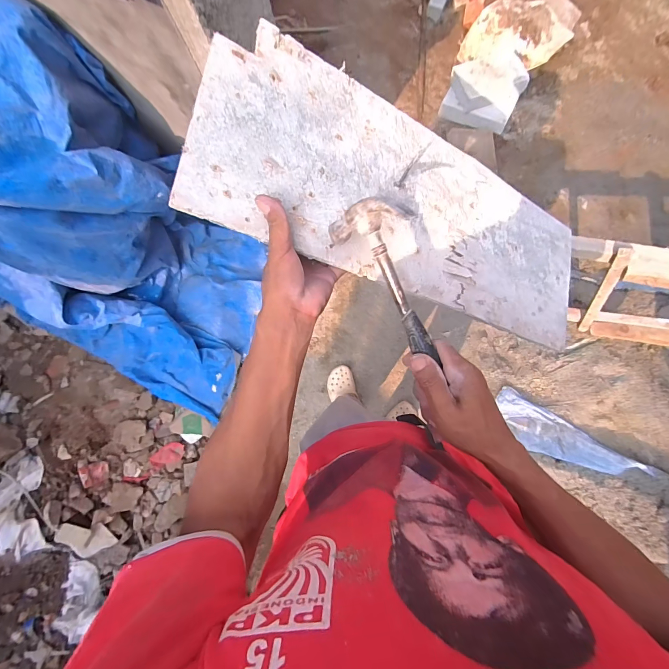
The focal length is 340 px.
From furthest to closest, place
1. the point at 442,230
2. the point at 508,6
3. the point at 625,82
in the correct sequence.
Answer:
the point at 625,82, the point at 508,6, the point at 442,230

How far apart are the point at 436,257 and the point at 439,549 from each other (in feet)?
1.159

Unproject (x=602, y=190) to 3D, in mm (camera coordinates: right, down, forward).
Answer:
(1151, -616, 1447)

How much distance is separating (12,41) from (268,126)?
57.9 cm

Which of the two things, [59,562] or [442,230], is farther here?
[59,562]

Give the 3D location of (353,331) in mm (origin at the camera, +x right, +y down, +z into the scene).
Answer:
(79, -12, 1407)

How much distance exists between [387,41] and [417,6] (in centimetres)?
17.8

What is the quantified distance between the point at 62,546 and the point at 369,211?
149.6cm

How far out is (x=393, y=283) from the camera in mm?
347

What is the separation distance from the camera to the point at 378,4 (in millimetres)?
1574

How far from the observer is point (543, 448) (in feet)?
3.563

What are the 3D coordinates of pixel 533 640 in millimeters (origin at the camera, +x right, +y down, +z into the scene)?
(102, 156, 172)

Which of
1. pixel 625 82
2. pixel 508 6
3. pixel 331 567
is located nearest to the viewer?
pixel 331 567

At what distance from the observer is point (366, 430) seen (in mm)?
500

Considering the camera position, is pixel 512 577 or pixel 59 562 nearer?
pixel 512 577

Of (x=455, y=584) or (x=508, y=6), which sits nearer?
(x=455, y=584)

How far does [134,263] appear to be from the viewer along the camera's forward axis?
1060 mm

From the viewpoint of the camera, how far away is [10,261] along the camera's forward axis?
2.660ft

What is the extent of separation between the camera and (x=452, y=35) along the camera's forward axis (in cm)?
160.0

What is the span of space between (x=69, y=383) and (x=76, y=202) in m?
0.837

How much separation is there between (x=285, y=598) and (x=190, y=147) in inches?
15.10

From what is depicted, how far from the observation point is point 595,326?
1193 mm

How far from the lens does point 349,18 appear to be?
1.605 metres
